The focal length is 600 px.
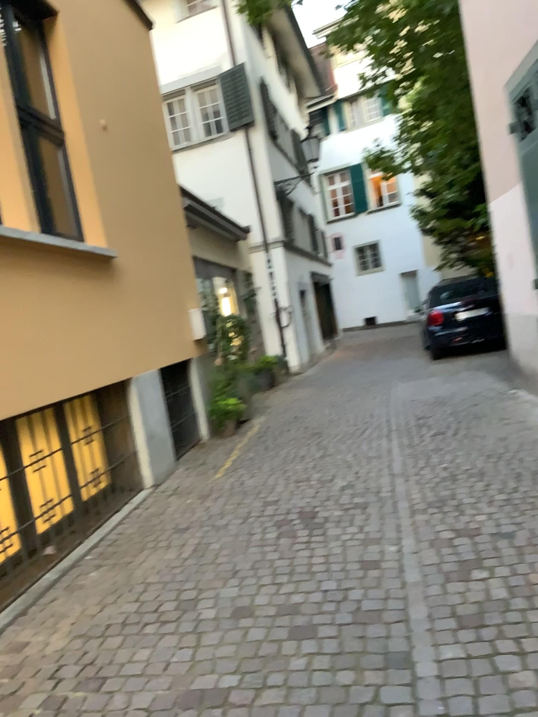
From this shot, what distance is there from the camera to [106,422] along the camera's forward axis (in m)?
4.73

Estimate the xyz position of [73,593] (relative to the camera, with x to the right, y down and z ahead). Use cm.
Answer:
(-107, 133, 329)

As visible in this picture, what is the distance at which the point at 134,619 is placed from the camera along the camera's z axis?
290cm

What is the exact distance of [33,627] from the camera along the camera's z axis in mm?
2963

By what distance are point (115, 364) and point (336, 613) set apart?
2.97 metres

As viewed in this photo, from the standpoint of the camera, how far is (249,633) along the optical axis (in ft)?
8.58

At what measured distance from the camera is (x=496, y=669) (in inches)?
83.7

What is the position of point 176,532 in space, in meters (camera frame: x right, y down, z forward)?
(-0.61, 1.22, 4.03)

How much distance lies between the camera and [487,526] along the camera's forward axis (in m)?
3.34

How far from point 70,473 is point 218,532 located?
1.13 meters

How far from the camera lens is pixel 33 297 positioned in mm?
3908

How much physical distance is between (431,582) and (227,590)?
101 centimetres

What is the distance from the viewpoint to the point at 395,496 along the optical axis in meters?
4.13

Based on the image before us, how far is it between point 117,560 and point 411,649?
2.00 metres

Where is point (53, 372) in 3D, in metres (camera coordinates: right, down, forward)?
(-1.42, 0.14, 3.98)

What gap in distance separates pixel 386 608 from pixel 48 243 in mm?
3159

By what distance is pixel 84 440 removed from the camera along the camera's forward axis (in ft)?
14.3
